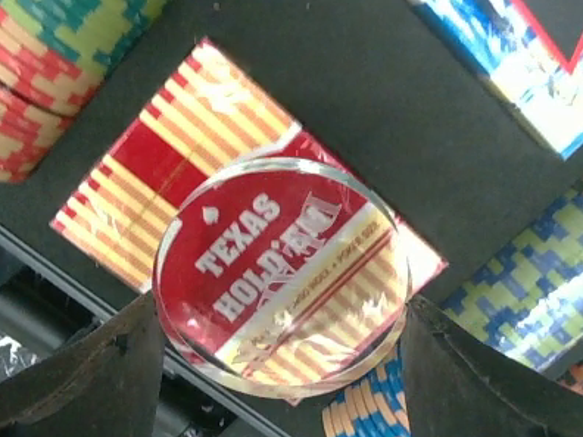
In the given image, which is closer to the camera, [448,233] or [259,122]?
[259,122]

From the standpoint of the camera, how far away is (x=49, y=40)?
5.21 inches

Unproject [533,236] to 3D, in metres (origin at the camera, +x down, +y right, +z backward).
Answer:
(0.005, 0.071, -0.168)

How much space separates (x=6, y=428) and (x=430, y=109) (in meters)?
0.128

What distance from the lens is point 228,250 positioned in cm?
14.1

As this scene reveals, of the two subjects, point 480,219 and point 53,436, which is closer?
point 53,436

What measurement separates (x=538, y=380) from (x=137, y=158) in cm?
10.6

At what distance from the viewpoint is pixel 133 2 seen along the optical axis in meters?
0.135

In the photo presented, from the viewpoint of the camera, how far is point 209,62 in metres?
0.142

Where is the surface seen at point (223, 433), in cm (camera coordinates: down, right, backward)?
(7.5, -2.4, -19.8)

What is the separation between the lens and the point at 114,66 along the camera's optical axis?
0.147 metres

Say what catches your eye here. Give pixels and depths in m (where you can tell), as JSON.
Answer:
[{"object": "blue card box", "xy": [554, 6], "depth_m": 0.136}, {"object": "red-and-yellow striped card box", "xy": [142, 168], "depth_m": 0.150}, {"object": "clear round disc", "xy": [281, 264]}]

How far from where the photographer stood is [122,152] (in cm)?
14.9

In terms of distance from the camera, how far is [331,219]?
13.7cm

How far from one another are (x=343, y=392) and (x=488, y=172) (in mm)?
83

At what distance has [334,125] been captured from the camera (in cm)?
15.8

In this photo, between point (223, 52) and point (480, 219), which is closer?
point (223, 52)

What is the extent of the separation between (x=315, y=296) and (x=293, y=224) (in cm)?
2.1
